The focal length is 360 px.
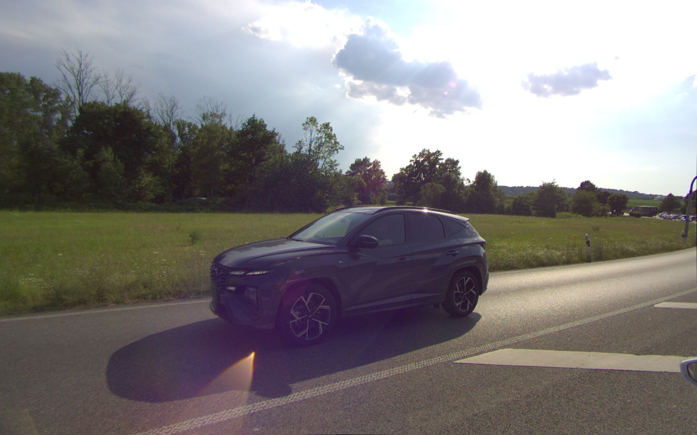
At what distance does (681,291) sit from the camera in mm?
7641

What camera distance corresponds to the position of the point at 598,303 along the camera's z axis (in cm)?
637

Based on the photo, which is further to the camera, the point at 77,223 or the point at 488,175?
the point at 488,175

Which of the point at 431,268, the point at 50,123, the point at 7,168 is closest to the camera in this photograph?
the point at 431,268

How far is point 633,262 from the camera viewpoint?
13.1 m

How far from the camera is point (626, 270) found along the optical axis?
35.5 ft

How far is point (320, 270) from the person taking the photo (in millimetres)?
4419

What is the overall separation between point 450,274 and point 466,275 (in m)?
0.44

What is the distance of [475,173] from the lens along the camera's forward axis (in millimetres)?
77210

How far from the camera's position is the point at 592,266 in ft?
38.3

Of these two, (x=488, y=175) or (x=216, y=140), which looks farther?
(x=488, y=175)

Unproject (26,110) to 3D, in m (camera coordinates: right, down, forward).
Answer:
(-38.52, -12.53, 42.36)

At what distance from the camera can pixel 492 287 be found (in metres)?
5.90

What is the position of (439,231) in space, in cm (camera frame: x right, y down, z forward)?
(144, 18, 581)

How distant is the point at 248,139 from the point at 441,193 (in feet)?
123

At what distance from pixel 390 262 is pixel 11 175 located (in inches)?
2071

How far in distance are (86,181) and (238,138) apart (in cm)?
1993

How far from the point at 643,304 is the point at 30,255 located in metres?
13.1

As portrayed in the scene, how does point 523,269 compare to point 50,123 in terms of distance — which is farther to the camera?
point 50,123

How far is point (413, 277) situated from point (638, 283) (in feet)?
23.6

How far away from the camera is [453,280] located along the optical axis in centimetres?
567

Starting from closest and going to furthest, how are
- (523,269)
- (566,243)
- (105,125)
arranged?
(523,269), (566,243), (105,125)

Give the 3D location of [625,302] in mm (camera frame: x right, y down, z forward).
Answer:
(5015, 1440, 6534)
